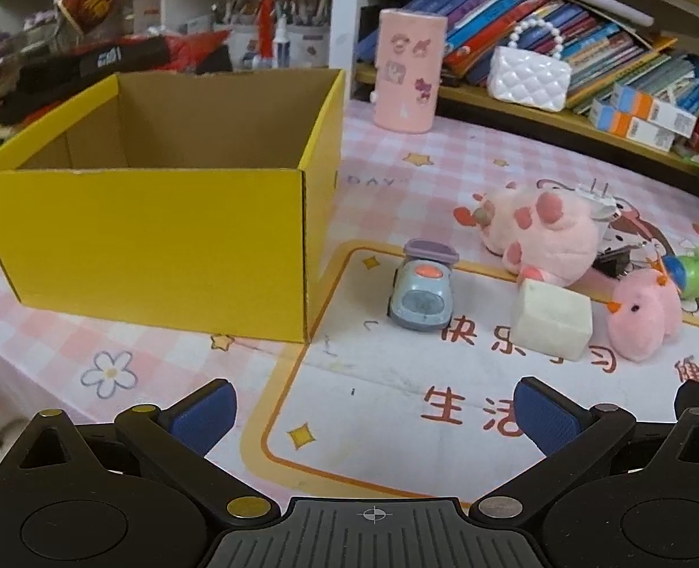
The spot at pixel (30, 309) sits 0.268m from the camera.
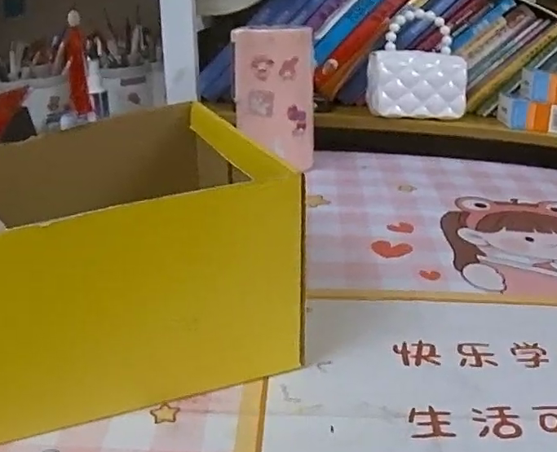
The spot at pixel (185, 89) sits 0.753m from the camera.
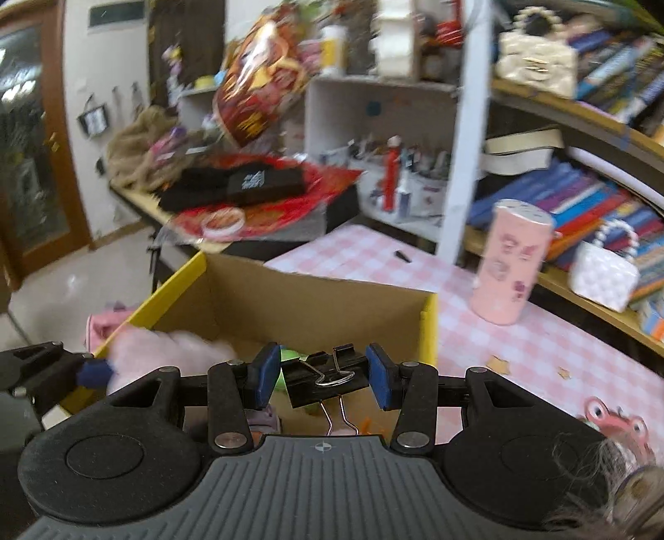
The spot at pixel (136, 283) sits 1.653m from the camera.
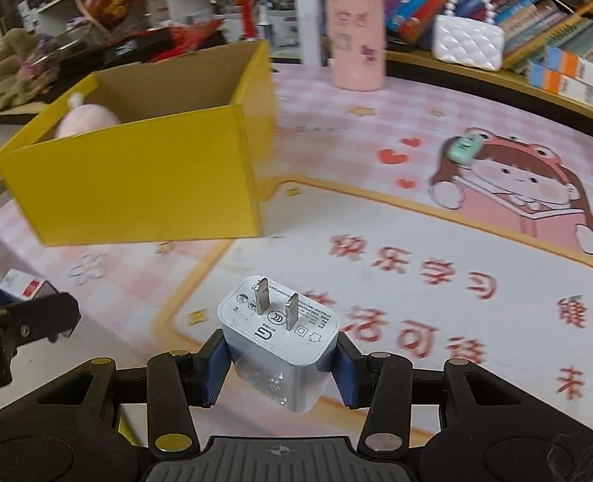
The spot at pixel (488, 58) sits 0.494m from the camera.
